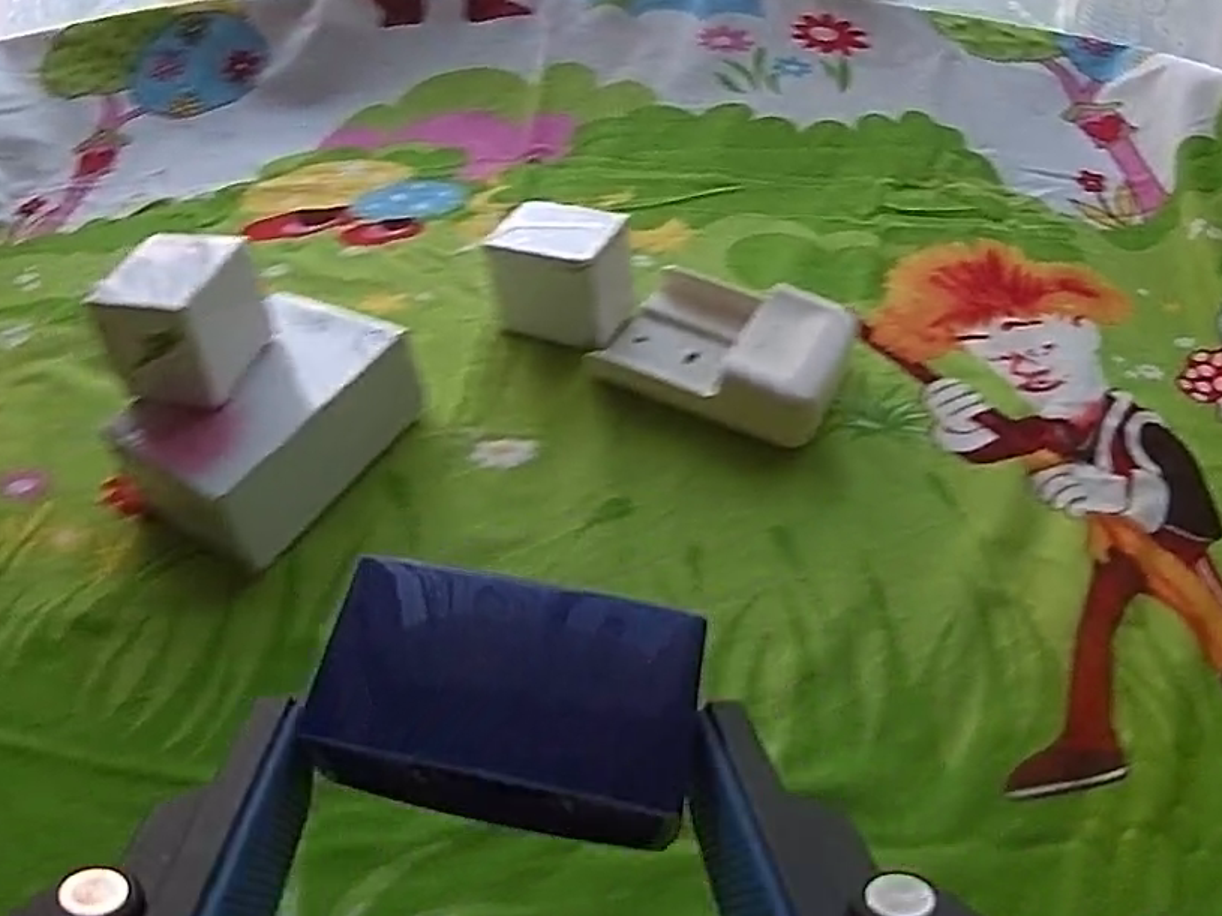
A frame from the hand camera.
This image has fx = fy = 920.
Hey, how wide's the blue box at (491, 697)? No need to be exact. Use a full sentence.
The estimated width of the blue box at (491, 697) is 31 mm.

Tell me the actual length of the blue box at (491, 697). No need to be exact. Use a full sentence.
The length of the blue box at (491, 697) is about 47 mm.

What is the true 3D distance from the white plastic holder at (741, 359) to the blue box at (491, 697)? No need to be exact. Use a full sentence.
A straight line from the white plastic holder at (741, 359) to the blue box at (491, 697) would be 208 mm long.

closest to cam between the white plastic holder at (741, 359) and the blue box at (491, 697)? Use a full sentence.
In this photo, of the white plastic holder at (741, 359) and the blue box at (491, 697), the one closer to the camera is the blue box.

